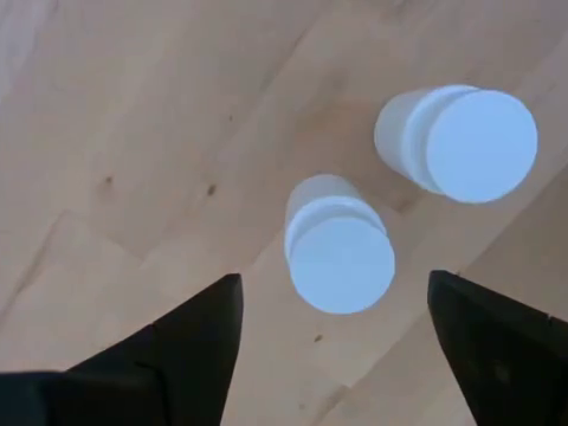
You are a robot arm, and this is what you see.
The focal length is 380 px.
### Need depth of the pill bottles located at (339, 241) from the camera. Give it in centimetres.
12.6 cm.

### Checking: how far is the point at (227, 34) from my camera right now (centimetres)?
17.7 cm.

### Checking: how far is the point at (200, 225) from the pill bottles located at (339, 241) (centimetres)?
9.5 cm.

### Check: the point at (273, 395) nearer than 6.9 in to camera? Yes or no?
No.

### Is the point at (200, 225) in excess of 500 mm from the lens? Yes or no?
No.

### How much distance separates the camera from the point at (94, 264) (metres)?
0.204 m.

